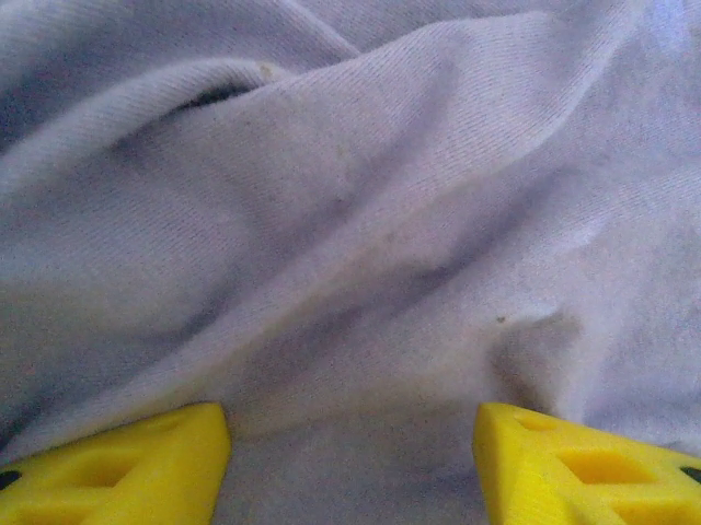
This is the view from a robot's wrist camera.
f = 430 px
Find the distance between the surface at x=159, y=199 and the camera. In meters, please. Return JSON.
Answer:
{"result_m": 0.08}
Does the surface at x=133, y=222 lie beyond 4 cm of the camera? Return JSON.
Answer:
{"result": true}
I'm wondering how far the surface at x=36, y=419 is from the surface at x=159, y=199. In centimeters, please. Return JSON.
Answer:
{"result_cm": 4}
